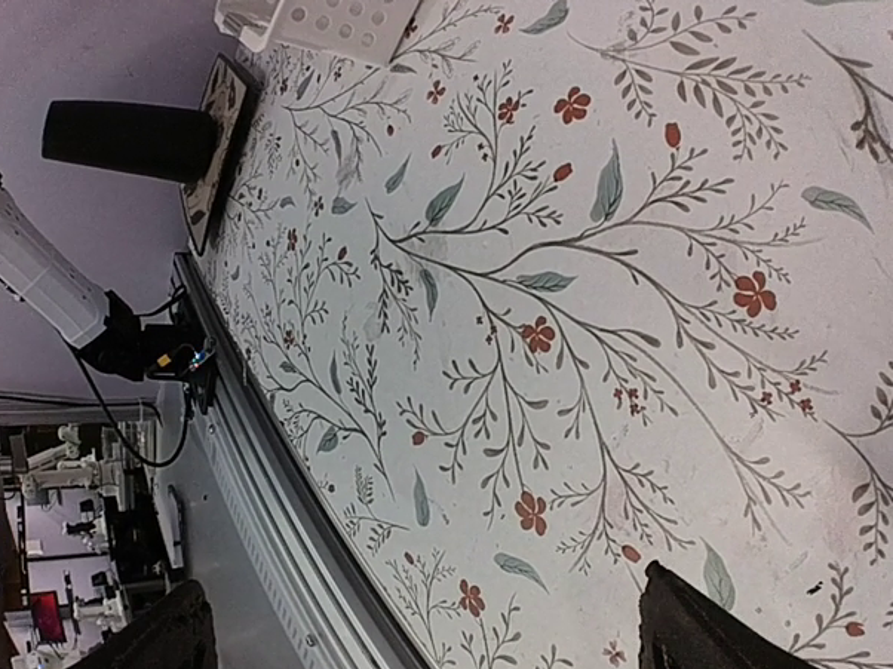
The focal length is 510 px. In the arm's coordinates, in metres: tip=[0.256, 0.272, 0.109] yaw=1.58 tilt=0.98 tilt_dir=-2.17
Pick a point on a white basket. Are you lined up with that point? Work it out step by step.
White basket: pixel (364, 30)
Going straight down, the gripper lands at: (653, 508)
Offset right in the image ≈ -0.134 m
Offset up in the image ≈ 0.252 m
Image right, in the arm's axes = (cos(yaw), sin(yaw)) = (cos(1.58), sin(1.58)) = (-0.009, 1.000)
Image up, in the arm's axes = (-sin(yaw), cos(yaw)) = (-1.000, -0.009)
Move = offset right × image right + offset up × image up = -0.134 × (-0.009, 1.000) + 0.252 × (-1.000, -0.009) = (-0.251, -0.136) m
Target = tip + move = (0.256, 0.272) + (-0.251, -0.136) = (0.005, 0.136) m
Length of the move = √((-0.251)² + (-0.136)²) = 0.285 m
Lined up (within 0.02 m)? 0.285 ≥ 0.02, so no
